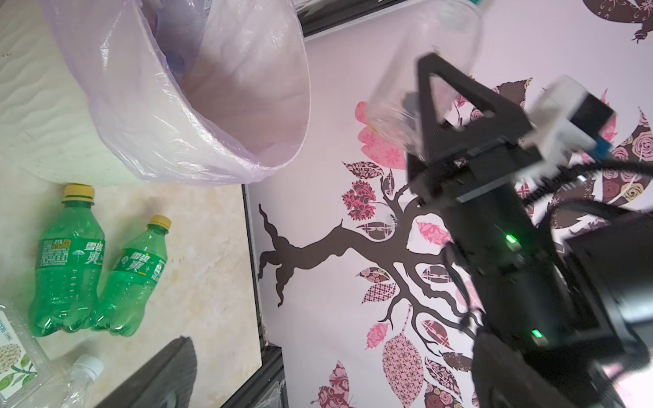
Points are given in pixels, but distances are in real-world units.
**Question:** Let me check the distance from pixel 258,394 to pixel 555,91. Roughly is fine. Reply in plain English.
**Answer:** 30 inches or so.

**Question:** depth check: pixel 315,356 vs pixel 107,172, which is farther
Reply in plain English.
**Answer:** Probably pixel 315,356.

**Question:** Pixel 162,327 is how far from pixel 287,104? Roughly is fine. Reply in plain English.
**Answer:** It's about 16 inches.

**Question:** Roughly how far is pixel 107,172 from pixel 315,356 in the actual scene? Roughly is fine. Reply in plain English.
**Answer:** Roughly 24 inches.

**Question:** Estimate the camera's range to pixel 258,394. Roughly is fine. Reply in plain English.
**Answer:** Around 27 inches.

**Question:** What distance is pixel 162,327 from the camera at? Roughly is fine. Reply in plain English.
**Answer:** 20 inches or so.

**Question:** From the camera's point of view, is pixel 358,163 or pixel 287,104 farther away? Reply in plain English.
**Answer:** I'd go with pixel 358,163.

